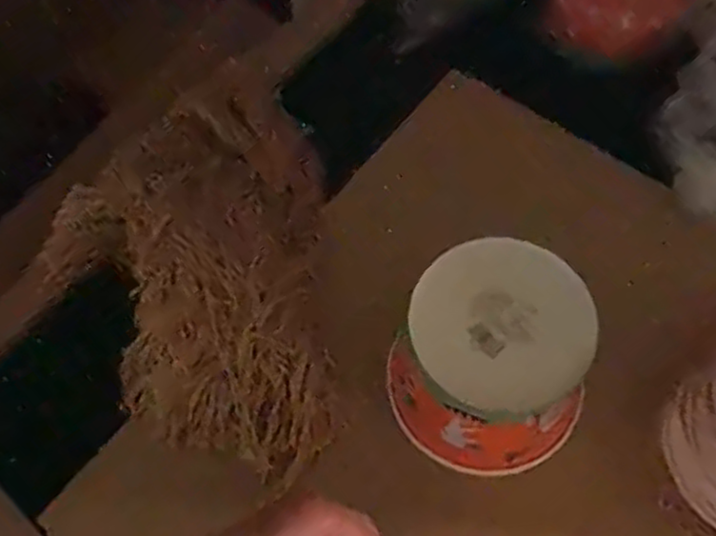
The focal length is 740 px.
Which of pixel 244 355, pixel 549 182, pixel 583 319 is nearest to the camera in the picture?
pixel 583 319

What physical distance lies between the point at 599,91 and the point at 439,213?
0.199 m

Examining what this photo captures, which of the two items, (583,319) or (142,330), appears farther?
(142,330)

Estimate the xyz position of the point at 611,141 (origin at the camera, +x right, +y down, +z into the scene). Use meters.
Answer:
(0.254, -0.127, 0.738)

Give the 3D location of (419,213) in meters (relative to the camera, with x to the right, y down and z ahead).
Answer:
(0.065, -0.057, 0.778)

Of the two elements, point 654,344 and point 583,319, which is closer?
point 583,319

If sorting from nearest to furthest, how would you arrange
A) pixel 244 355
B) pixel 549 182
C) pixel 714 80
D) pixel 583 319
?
1. pixel 583 319
2. pixel 244 355
3. pixel 714 80
4. pixel 549 182

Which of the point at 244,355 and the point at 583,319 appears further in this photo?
the point at 244,355

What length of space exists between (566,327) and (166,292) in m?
0.332

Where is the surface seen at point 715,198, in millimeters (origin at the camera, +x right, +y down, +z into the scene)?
(337, -66, 696)

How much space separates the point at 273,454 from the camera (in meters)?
0.602

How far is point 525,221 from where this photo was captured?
0.765 metres

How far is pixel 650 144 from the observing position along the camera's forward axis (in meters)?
0.720

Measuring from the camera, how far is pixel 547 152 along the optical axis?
2.488 feet

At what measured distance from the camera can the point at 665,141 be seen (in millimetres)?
714

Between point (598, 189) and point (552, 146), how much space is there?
2.53 inches

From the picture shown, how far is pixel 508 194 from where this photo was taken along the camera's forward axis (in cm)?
76.5

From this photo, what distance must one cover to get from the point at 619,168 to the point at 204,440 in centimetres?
47.7

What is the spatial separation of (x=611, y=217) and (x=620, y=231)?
0.054ft

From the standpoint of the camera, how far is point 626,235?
2.413ft

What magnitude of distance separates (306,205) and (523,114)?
0.810ft

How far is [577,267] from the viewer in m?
0.757

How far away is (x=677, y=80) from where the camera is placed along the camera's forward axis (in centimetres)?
69.8
